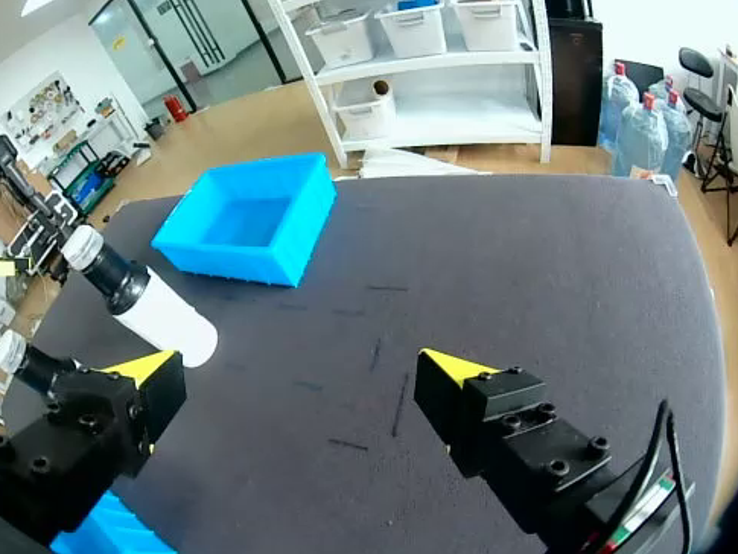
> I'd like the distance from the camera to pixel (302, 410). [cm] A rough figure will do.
Looking through the camera, pixel (302, 410) is about 28 cm away.
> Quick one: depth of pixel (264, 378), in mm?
Pixel (264, 378) is at a depth of 308 mm.
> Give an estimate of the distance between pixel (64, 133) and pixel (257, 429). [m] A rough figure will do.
In the real scene, pixel (64, 133) and pixel (257, 429) are separated by 4.78 m, point to point.
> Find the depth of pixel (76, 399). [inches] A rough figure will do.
Pixel (76, 399) appears at a camera distance of 2 in.
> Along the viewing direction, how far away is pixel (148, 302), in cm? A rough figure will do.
The distance between the lens and pixel (148, 302) is 25 cm.
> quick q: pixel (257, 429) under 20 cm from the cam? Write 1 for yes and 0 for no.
0
